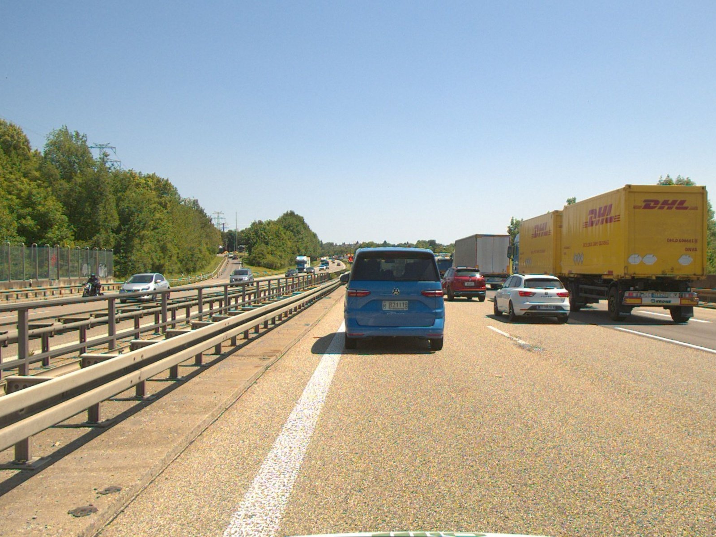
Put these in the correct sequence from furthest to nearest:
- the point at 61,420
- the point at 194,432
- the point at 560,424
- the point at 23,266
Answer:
1. the point at 23,266
2. the point at 560,424
3. the point at 194,432
4. the point at 61,420

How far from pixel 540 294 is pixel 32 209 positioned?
2066 inches

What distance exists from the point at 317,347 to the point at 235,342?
1.58 m

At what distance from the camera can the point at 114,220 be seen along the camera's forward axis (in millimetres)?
70232

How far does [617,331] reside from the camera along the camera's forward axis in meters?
18.1

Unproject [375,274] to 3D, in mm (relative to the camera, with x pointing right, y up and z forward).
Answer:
(309, -105, 12932)

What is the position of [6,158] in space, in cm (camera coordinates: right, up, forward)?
(-3721, 1114, 7833)

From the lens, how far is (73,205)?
226 ft

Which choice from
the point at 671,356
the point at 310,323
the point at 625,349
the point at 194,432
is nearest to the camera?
the point at 194,432

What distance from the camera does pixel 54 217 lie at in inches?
2419

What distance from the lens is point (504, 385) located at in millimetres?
9392

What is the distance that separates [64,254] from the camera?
63992 millimetres

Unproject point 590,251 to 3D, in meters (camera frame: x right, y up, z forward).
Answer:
(8.29, 0.57, 25.42)

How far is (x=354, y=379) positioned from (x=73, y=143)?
6570 cm

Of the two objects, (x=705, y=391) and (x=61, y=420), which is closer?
(x=61, y=420)

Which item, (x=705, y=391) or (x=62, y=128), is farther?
(x=62, y=128)

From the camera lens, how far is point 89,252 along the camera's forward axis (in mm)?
63029

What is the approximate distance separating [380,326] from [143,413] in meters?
6.14

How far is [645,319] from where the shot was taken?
22374 millimetres

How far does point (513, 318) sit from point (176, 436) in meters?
17.0

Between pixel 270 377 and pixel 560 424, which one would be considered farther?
pixel 270 377

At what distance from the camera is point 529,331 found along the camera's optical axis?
58.6 ft

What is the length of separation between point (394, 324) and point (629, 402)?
5.26 metres
